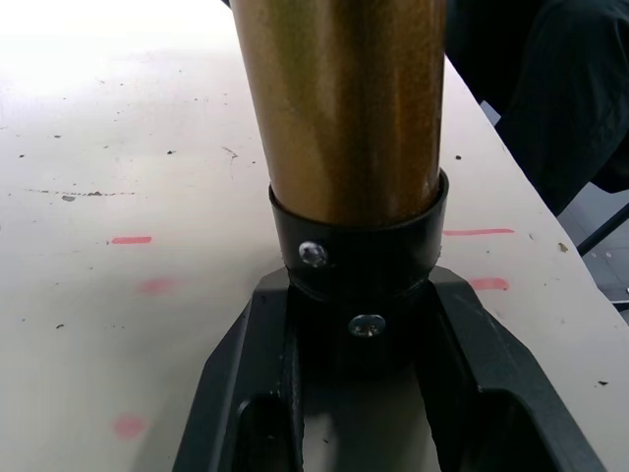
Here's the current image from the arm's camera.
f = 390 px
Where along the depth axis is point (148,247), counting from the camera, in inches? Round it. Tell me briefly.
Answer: That's 4 inches.
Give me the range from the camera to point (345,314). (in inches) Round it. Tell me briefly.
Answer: Somewhere near 3 inches.
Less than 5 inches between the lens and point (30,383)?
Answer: yes
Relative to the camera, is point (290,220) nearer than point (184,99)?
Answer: yes
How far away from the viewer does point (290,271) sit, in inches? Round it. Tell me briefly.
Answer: Somewhere near 3 inches.
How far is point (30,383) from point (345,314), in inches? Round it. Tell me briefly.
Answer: The distance is about 3 inches.
